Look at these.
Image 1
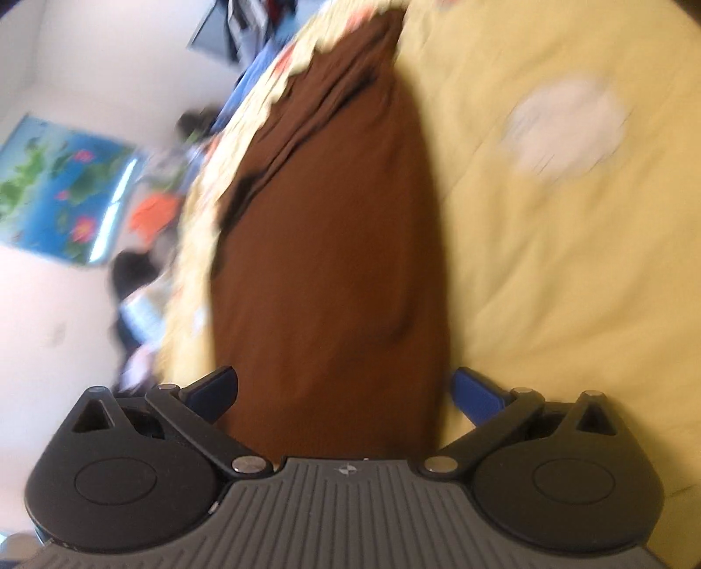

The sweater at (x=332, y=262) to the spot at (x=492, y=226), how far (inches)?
5 inches.
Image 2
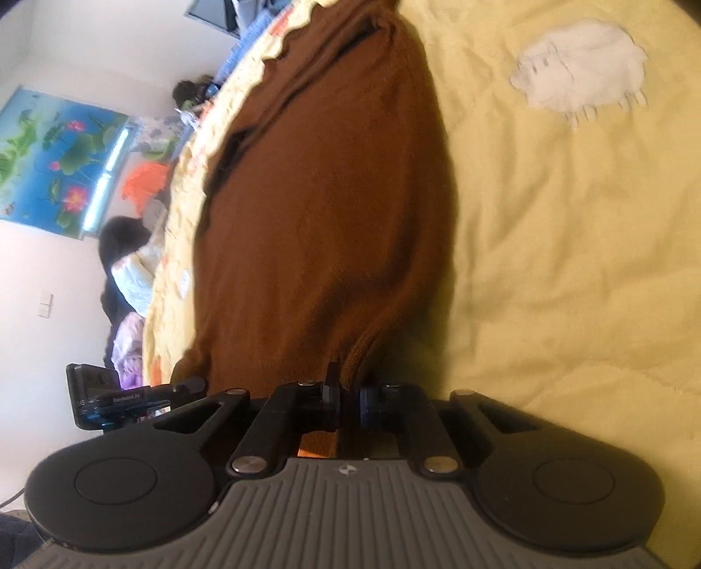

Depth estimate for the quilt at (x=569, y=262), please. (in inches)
4 inches.
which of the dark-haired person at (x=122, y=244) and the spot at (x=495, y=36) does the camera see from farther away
The dark-haired person at (x=122, y=244).
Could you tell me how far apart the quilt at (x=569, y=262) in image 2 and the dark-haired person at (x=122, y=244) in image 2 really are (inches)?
50 inches.
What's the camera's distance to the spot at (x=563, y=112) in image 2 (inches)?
4 inches.
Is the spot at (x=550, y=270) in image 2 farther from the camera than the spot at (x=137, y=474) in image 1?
Yes.
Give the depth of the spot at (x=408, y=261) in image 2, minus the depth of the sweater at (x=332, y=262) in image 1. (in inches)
-4 inches.
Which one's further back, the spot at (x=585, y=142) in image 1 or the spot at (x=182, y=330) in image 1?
The spot at (x=182, y=330) in image 1.
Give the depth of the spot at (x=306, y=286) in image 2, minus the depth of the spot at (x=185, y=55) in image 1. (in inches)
-71 inches.
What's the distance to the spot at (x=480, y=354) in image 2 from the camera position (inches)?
5 inches.
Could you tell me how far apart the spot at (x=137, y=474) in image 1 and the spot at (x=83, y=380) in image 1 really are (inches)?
98 inches.
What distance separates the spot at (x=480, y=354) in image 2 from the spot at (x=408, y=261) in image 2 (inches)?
2 inches.
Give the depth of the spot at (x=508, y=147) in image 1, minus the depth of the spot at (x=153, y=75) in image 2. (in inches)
-82 inches.
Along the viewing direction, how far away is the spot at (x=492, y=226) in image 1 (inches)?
6 inches.
